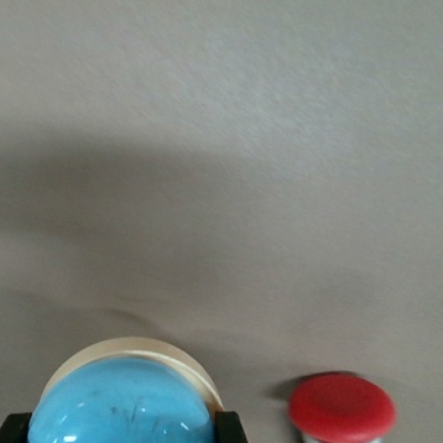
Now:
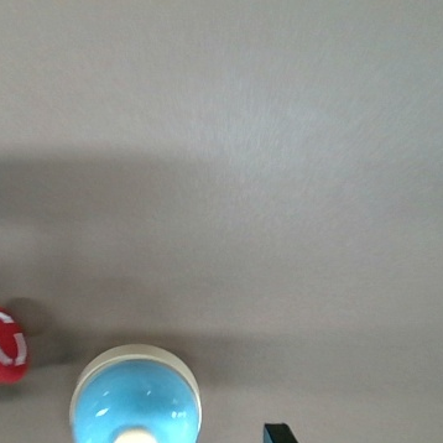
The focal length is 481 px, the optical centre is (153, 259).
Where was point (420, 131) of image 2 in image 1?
out of view
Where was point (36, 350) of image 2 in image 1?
out of view
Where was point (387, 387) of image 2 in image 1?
[148, 86]
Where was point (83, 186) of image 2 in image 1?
out of view
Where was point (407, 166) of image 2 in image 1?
out of view
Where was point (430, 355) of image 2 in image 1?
[212, 46]
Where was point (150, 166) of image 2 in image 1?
out of view
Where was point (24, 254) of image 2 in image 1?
out of view
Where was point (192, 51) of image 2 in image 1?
out of view
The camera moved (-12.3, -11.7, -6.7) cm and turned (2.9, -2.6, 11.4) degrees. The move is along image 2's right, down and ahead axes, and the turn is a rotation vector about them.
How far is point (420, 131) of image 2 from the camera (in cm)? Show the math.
Match in image 1: out of view, so can't triangulate
Depth by eye ~ 21.5 cm
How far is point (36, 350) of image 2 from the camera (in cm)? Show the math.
Match in image 1: out of view, so can't triangulate
Depth by eye ~ 23.8 cm
